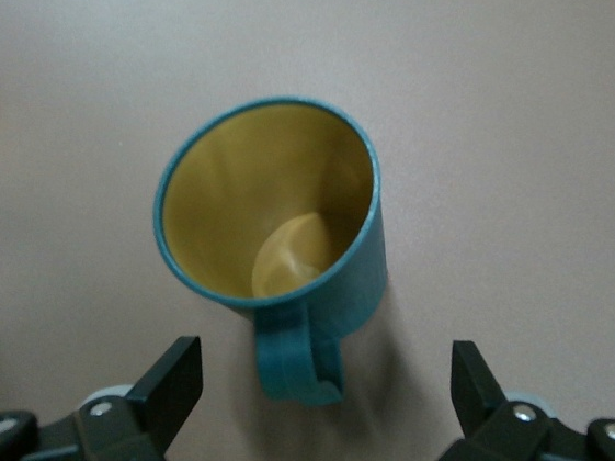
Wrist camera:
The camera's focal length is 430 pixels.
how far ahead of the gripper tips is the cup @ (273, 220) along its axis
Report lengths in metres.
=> Around 0.073 metres to go.
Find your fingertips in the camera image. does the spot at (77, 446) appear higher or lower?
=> In the camera image, the spot at (77, 446) appears lower than the fingertips.
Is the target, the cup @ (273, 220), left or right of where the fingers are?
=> It's left for the cup @ (273, 220).
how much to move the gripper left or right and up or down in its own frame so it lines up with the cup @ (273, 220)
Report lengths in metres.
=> Go 0.034 metres left and 0.046 metres up.
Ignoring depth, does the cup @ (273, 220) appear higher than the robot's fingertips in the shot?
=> Yes.
